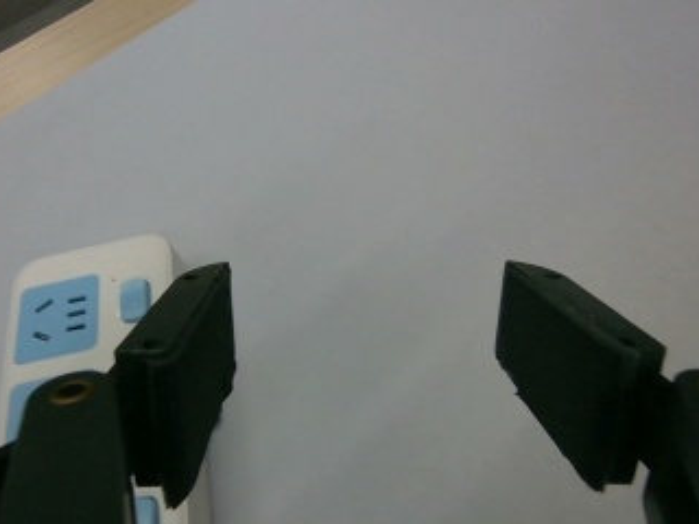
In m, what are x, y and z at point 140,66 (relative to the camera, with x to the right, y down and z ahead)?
(-0.137, -0.128, 0.304)

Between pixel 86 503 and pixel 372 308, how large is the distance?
0.571ft

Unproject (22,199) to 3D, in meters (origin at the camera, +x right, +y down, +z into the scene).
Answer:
(-0.184, -0.035, 0.258)

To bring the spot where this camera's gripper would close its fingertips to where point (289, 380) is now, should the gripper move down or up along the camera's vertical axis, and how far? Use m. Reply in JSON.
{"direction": "down", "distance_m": 0.044}

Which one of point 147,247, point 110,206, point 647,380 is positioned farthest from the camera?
point 110,206

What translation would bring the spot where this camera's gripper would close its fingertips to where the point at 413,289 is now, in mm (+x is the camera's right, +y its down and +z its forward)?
(25, 5, 108)

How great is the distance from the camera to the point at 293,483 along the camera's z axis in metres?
0.19

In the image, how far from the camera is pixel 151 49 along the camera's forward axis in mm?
312

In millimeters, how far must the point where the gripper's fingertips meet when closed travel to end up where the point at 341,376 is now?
100

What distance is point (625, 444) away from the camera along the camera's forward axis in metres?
0.07

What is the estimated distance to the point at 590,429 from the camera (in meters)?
0.08

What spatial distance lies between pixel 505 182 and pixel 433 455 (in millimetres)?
141

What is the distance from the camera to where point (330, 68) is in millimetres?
294

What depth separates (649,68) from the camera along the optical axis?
29.3 centimetres

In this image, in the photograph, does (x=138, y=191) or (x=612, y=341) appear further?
(x=138, y=191)

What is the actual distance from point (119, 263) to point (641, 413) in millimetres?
194

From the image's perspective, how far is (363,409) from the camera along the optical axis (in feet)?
0.65

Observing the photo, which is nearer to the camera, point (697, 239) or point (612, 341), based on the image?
point (612, 341)

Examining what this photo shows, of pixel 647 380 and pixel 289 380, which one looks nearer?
pixel 647 380

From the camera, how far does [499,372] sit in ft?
0.67

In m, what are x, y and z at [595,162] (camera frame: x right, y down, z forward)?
(0.132, -0.054, 0.261)

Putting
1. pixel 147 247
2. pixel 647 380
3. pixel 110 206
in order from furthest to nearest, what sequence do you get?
pixel 110 206
pixel 147 247
pixel 647 380

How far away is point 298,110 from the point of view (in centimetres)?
27.8

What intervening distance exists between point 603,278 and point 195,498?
0.20 m

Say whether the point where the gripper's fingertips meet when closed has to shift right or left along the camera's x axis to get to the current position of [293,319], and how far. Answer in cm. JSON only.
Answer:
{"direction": "left", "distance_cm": 3.1}

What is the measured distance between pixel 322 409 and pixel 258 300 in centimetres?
5.9
